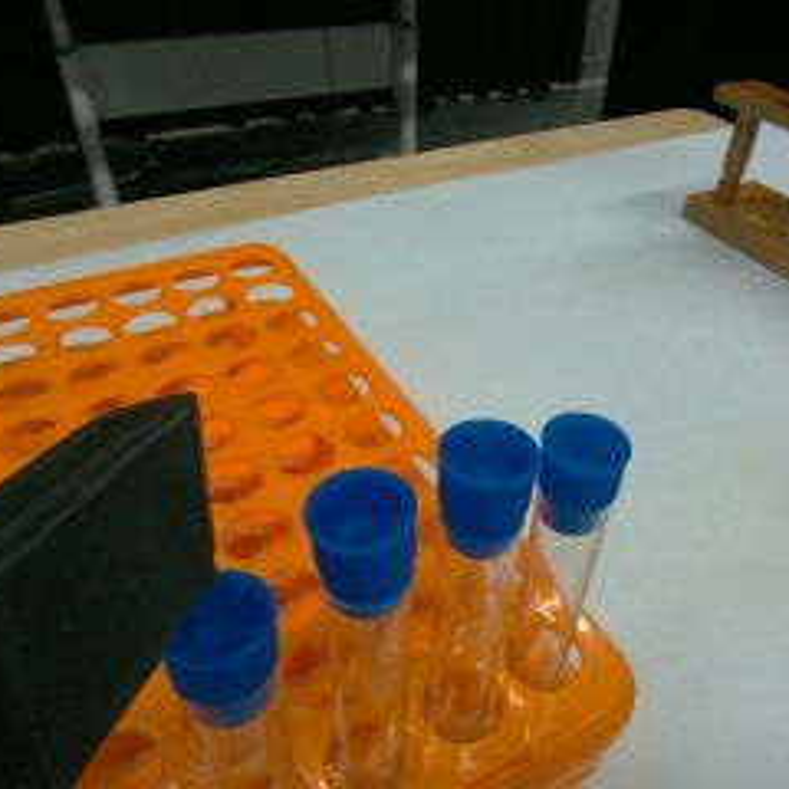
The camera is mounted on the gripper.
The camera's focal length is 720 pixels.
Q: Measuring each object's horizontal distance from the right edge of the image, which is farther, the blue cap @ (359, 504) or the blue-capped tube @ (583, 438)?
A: The blue cap
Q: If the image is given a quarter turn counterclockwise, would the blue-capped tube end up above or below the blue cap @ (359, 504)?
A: Above
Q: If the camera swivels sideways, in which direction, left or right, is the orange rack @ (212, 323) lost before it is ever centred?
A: Right
